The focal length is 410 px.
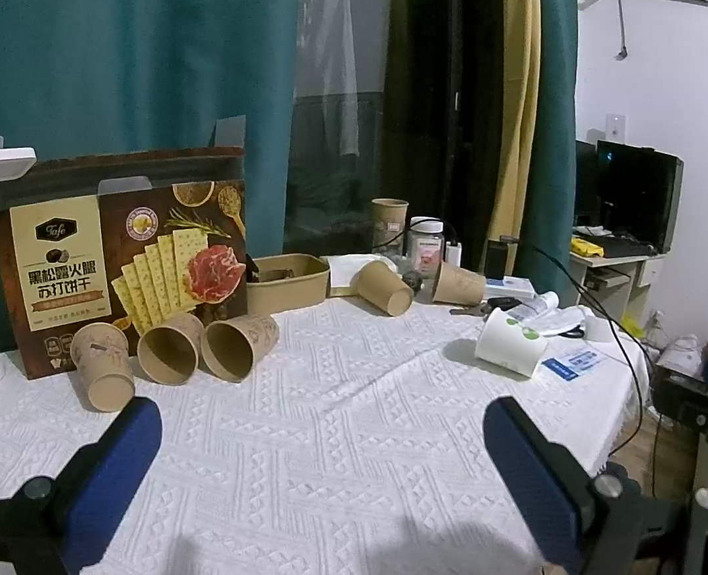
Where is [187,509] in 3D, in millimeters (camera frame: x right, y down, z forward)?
(-129, 178, 268)

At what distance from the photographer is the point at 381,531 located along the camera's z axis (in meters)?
0.272

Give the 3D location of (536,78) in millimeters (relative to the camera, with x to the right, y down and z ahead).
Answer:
(553, -609, 998)

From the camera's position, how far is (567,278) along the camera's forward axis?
3.967 ft

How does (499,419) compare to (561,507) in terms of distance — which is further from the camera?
(499,419)

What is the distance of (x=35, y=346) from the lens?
1.230 ft

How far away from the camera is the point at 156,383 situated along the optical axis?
0.424 meters

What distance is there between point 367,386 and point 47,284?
0.397 meters

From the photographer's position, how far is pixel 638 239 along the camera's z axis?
1539mm

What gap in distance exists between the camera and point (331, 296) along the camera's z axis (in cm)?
70.1

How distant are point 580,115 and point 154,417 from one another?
2384 mm

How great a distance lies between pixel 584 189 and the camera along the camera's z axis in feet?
5.133

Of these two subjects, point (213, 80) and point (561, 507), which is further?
point (213, 80)

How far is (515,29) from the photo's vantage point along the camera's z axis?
928 millimetres

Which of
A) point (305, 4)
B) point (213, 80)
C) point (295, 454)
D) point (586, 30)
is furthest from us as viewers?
point (586, 30)

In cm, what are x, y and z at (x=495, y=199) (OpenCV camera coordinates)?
(40.9, -25.1, 109.6)

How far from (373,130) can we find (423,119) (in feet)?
0.717

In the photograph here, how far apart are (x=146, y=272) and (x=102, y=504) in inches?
17.40

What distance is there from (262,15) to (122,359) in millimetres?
512

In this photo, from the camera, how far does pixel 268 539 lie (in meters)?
0.256

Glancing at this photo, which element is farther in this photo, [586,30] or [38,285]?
[586,30]

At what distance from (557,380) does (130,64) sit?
0.739 m

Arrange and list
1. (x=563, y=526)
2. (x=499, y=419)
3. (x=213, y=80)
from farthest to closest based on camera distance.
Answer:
(x=213, y=80) > (x=499, y=419) > (x=563, y=526)
